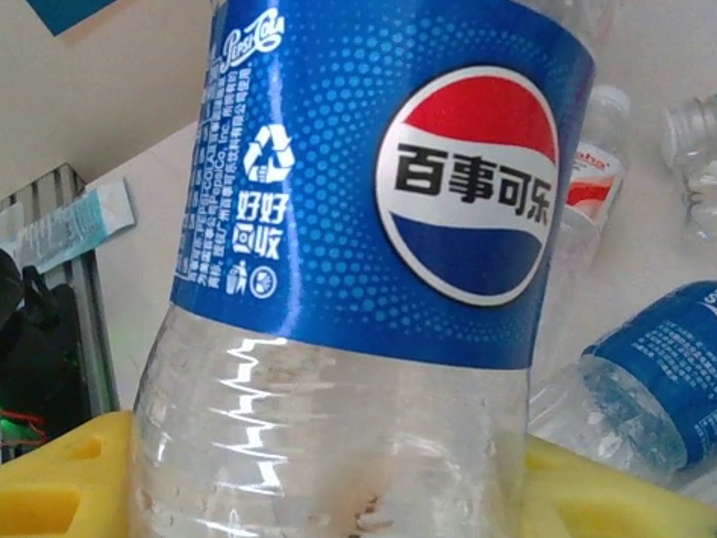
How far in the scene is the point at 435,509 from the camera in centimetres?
6.2

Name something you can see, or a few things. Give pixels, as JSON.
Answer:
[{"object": "clear Pepsi bottle", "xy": [391, 188]}]

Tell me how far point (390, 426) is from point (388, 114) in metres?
0.033

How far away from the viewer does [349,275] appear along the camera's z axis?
6.4 cm

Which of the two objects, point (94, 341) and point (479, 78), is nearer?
point (479, 78)

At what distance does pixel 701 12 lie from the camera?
0.483 m

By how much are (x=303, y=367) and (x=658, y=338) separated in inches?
9.69

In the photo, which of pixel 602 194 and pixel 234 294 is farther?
pixel 602 194

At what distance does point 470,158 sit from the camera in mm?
67

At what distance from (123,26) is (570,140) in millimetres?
635

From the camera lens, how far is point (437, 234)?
2.59 inches

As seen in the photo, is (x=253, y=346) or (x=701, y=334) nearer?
(x=253, y=346)

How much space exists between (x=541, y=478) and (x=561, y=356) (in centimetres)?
28.4

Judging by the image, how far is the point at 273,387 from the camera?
0.210 ft

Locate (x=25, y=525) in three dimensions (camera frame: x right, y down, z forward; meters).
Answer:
(-0.039, 0.030, 0.067)

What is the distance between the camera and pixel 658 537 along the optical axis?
0.214 feet

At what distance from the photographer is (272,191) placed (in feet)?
0.218

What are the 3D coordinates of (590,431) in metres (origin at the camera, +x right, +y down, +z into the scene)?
(0.096, 0.067, 0.257)
